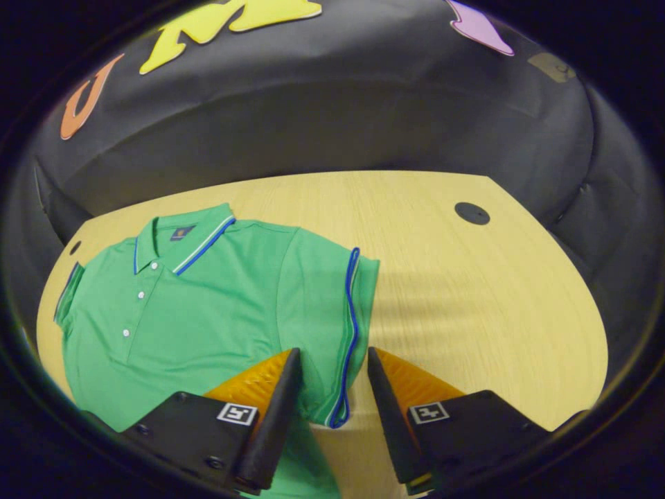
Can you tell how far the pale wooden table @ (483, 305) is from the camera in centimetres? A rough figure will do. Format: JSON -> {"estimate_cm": 16}
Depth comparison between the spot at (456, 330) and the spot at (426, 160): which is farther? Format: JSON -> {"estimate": "spot at (426, 160)"}
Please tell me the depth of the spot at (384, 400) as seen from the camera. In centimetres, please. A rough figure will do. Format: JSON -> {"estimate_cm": 8}
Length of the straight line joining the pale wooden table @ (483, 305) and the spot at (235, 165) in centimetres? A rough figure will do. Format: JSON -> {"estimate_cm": 43}
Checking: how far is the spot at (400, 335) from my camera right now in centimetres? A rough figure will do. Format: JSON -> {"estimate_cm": 15}
